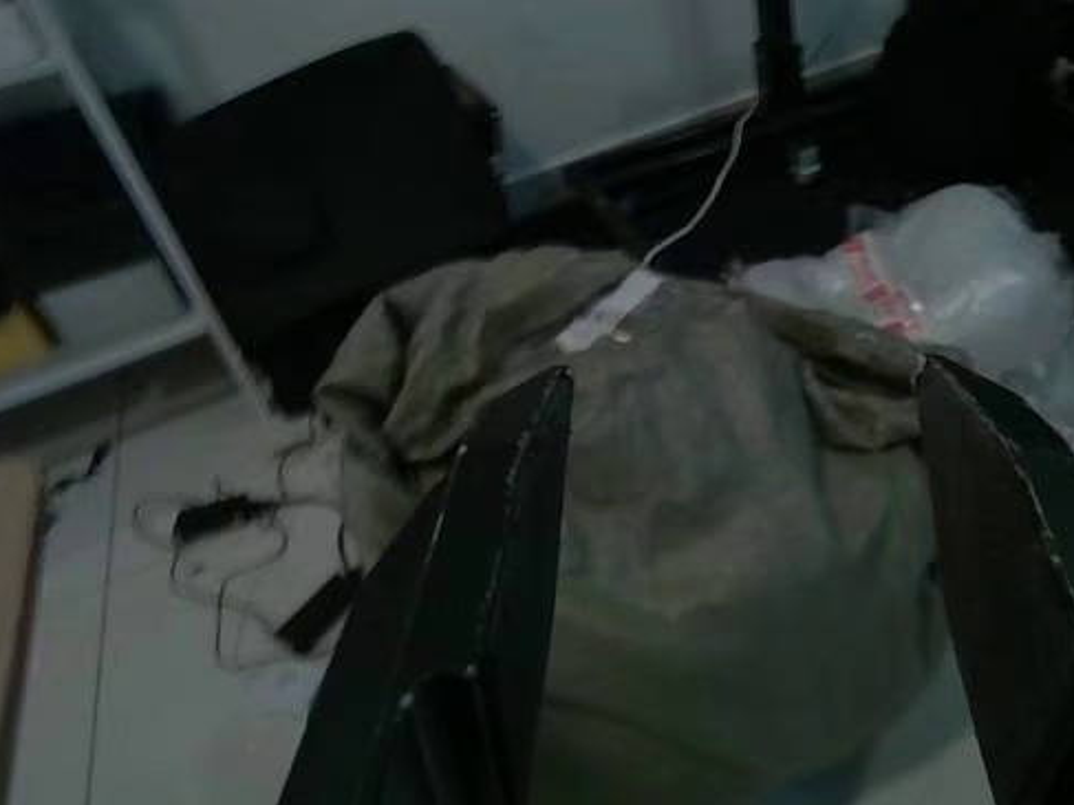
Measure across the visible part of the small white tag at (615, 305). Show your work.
Real size ≈ 10.3 cm
Edge pixels: (563, 351), (653, 274)
Apparent size = √((653 − 563)² + (351 − 274)²) = 118 px
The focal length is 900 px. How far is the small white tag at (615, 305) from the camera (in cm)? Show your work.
Distance from the camera = focal length × real size / apparent size = 900 × 10.3 / 118 = 78.6 cm
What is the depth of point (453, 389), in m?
0.731
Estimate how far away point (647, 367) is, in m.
0.723
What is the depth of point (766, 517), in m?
0.689
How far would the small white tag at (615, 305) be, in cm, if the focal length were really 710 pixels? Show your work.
Distance from the camera = focal length × real size / apparent size = 710 × 10.3 / 118 = 62.0 cm
